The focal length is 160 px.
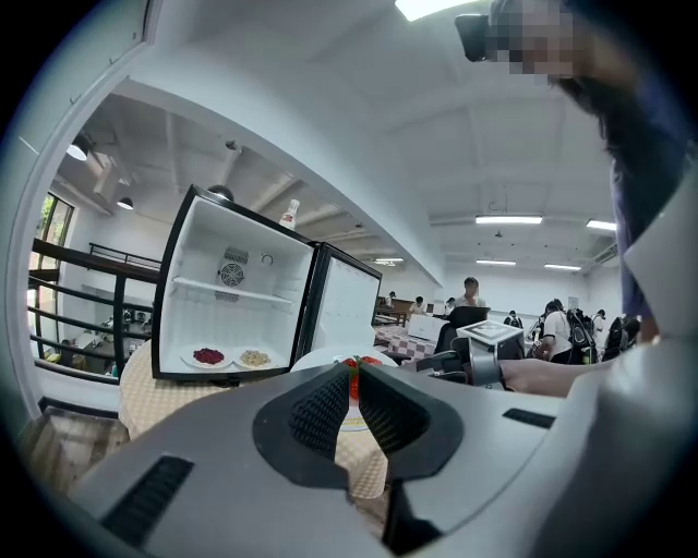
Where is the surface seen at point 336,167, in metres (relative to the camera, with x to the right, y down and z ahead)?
(-0.156, -1.236, 1.590)

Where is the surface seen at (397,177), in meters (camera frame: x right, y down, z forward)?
(0.823, -1.819, 2.566)

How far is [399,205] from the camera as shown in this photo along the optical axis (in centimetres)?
274.1

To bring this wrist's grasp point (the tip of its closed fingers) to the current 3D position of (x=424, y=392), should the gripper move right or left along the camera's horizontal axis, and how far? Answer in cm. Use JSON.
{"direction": "right", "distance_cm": 2.6}

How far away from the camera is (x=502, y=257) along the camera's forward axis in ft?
14.901

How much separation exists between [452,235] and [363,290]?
485.4 cm

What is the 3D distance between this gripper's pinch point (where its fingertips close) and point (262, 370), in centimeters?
46.4

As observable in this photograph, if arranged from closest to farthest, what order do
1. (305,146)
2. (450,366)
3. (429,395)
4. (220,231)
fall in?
(429,395)
(450,366)
(220,231)
(305,146)

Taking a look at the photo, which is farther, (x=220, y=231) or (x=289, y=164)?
(x=289, y=164)

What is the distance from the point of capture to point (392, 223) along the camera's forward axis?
2.571 m

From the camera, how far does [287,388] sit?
0.069 metres

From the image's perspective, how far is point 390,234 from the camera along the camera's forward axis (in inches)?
101.14

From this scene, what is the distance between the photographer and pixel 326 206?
12.686ft

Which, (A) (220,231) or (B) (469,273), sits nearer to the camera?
(A) (220,231)

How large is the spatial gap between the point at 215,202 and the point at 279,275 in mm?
376

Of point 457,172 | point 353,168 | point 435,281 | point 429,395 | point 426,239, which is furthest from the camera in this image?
point 435,281

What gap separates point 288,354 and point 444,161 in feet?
11.032

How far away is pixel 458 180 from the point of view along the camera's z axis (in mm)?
2490

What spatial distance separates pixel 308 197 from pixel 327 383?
4211 mm

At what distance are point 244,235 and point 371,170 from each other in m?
2.190

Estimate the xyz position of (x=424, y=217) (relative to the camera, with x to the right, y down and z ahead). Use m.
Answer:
(1.821, -1.548, 3.711)

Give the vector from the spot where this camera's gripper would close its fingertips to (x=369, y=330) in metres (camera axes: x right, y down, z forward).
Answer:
(0.081, 0.191, 0.660)

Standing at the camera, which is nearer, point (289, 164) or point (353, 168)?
point (289, 164)

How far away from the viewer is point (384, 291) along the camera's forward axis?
5622 mm

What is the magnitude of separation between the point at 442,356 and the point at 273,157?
176.5cm

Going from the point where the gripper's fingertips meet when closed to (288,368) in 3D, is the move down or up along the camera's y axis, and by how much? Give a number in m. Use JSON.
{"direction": "down", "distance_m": 0.254}

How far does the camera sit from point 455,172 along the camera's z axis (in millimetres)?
2360
